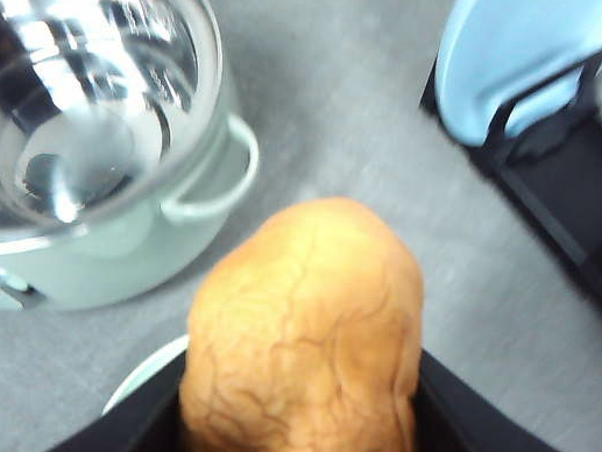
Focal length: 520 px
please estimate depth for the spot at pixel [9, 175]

40.3 cm

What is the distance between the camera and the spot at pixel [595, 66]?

42.0 cm

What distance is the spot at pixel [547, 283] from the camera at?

40.8 cm

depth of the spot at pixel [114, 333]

39.3 cm

